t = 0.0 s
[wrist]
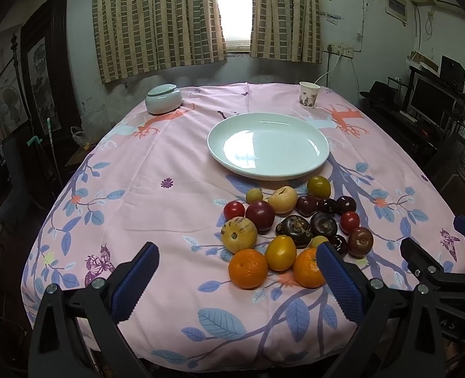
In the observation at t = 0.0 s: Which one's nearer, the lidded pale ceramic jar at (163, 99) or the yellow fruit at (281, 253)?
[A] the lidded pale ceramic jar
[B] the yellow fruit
B
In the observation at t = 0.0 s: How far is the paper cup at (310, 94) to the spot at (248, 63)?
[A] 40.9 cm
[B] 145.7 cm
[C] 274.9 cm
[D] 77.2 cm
D
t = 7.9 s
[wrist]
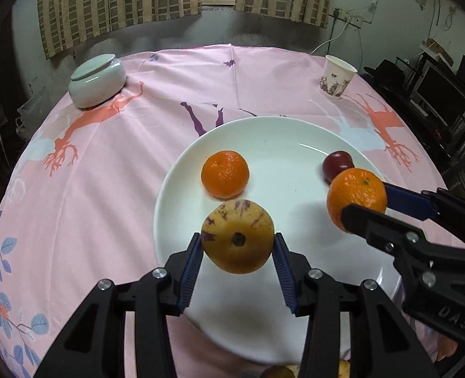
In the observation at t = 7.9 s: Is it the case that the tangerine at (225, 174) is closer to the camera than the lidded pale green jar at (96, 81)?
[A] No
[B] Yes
B
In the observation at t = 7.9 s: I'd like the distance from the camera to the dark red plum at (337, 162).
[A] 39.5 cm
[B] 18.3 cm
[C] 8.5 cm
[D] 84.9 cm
B
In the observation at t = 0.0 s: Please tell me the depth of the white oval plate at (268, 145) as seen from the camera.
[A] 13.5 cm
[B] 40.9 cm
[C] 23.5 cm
B
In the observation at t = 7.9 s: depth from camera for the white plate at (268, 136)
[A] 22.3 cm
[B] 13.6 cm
A
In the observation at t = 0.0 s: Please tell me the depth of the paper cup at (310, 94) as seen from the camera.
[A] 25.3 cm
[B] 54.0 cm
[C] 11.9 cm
B
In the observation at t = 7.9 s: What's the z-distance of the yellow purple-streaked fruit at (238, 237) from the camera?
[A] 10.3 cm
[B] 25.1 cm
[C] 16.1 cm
A
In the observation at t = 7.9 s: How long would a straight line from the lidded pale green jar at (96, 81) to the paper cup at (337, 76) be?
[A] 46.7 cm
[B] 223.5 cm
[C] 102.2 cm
A
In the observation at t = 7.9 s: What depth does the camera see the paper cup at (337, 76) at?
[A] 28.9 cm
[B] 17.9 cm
A
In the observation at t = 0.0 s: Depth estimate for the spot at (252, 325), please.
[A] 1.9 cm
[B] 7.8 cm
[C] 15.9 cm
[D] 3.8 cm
C
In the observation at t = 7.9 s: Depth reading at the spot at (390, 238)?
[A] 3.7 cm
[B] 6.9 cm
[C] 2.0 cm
B
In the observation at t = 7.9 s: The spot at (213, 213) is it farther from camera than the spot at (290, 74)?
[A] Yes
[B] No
B
